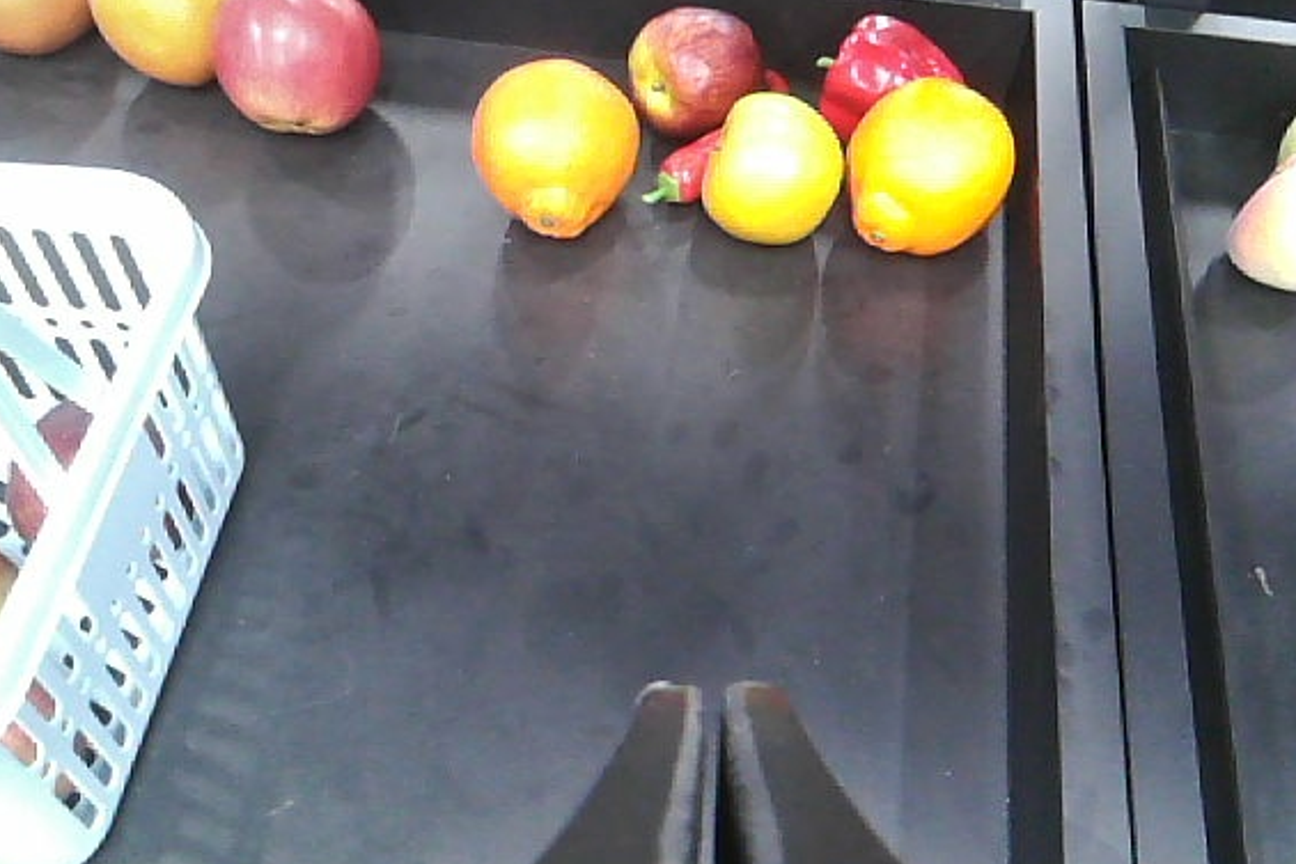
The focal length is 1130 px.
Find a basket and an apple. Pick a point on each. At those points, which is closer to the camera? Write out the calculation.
Basket: pixel (97, 260), depth ≈ 50.5 cm
Apple: pixel (294, 40), depth ≈ 65.3 cm
Compare the depths: 50.5 < 65.3
Closer: basket
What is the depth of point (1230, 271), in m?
0.67
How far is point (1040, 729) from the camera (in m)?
0.46
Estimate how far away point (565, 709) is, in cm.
50.0
